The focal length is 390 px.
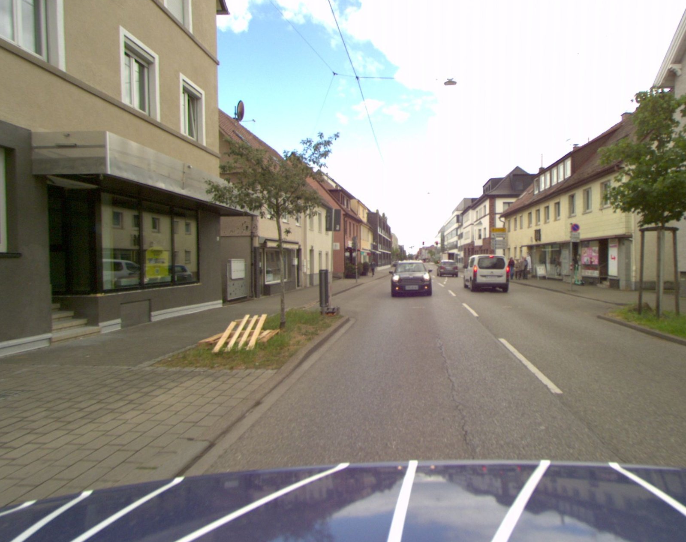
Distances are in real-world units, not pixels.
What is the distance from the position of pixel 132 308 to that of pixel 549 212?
25988mm

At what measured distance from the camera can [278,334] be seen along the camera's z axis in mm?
8779

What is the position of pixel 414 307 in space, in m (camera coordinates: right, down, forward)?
(2.53, 1.23, 13.01)

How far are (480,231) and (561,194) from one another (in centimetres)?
2761

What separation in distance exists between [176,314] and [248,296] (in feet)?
17.0

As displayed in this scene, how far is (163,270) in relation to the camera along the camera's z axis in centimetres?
1103

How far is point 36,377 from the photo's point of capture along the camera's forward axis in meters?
6.38

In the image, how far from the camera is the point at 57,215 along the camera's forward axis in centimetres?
889

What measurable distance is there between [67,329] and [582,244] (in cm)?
2208

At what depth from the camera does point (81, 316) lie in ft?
29.1

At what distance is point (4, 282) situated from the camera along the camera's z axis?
7.16 meters

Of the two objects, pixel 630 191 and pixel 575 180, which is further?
pixel 575 180

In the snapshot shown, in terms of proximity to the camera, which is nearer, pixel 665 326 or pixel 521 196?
pixel 665 326

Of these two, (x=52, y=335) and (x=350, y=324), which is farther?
(x=350, y=324)

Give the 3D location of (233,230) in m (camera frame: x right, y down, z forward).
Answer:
(-4.13, -1.64, 16.63)

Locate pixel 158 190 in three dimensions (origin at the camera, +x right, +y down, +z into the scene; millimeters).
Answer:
(-3516, -1610, 8579)

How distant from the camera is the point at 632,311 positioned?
364 inches

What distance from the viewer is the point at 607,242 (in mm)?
18271

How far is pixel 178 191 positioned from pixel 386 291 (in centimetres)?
1348

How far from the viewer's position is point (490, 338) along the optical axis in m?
7.51

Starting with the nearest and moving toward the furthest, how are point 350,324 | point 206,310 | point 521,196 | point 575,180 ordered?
point 350,324 → point 206,310 → point 575,180 → point 521,196

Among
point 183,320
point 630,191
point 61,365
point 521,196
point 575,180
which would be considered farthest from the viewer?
point 521,196

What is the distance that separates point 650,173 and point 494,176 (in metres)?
42.1
